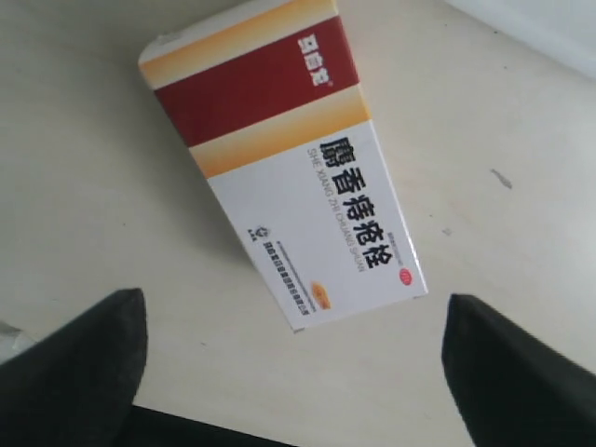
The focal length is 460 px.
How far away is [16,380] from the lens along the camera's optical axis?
0.073m

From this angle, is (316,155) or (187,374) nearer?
(316,155)

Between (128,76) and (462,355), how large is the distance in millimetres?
139

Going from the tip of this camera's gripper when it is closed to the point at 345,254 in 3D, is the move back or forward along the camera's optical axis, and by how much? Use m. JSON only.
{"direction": "forward", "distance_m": 0.049}

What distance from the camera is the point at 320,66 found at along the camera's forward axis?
13.1cm

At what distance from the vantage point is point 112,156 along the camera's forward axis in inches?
7.14

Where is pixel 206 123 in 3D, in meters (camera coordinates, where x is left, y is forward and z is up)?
(0.027, 0.140, 0.024)

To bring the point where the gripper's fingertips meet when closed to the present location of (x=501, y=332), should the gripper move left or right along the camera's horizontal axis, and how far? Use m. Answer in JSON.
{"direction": "right", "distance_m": 0.040}

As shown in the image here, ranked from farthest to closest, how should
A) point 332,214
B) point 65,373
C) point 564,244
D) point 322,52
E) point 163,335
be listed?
point 163,335 > point 564,244 > point 332,214 > point 322,52 > point 65,373

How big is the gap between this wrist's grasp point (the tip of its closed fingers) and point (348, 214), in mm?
51

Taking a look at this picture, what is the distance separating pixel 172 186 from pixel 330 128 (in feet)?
0.261

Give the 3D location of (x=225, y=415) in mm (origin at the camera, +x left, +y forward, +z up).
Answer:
(42, 275, -127)

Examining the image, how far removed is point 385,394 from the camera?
265 mm

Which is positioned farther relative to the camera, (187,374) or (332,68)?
(187,374)

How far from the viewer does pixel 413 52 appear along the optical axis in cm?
16.1

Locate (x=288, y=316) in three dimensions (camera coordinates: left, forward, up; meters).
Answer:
(0.003, 0.187, -0.046)

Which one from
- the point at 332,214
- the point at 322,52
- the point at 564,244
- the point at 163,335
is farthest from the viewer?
the point at 163,335

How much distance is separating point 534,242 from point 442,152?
0.066 m

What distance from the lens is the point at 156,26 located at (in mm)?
156

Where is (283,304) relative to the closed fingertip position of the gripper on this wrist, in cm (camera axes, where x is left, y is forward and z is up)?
(0.7, 6.3, -0.9)

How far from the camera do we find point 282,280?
0.576 feet

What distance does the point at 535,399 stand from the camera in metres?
0.079

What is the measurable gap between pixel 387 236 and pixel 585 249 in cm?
10.7

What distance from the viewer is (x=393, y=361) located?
0.250 metres

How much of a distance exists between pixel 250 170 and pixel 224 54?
1.46 inches

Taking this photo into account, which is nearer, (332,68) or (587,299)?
(332,68)

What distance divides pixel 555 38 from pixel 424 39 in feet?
0.144
